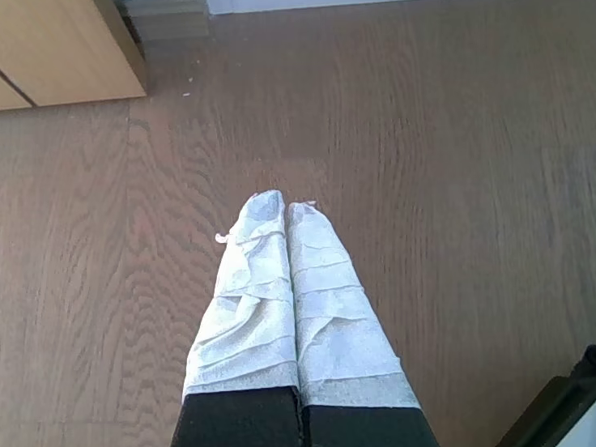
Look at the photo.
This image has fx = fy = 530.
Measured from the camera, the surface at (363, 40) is 73.2 centimeters away.
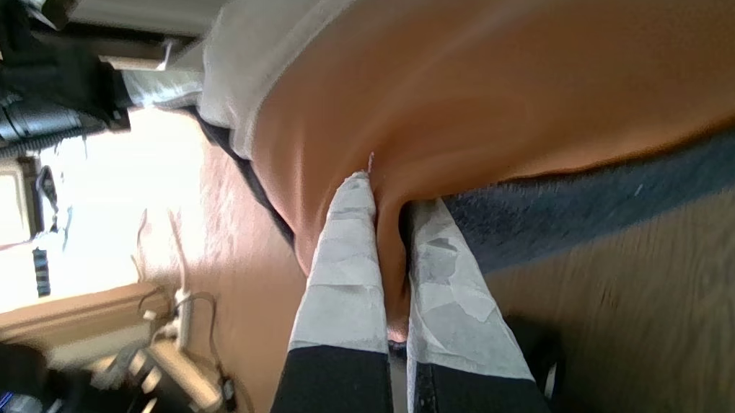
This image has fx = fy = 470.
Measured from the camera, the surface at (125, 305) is 156.6 centimeters away.
